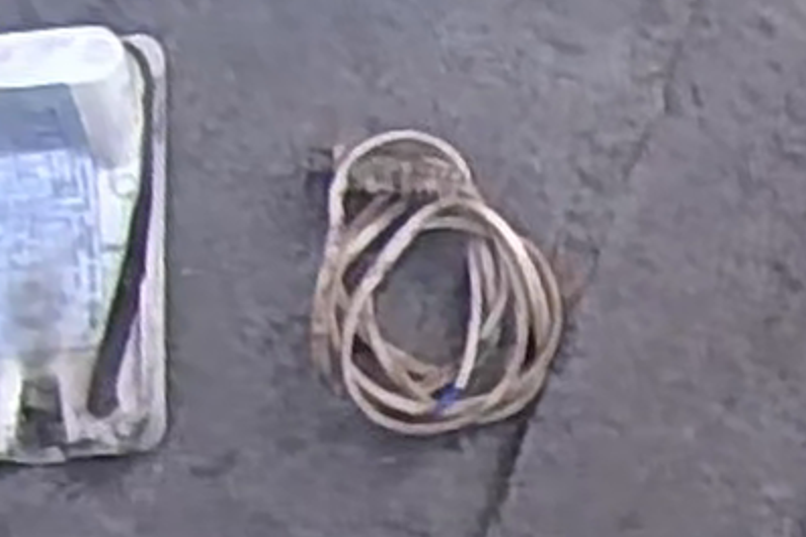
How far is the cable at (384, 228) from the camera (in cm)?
54.4
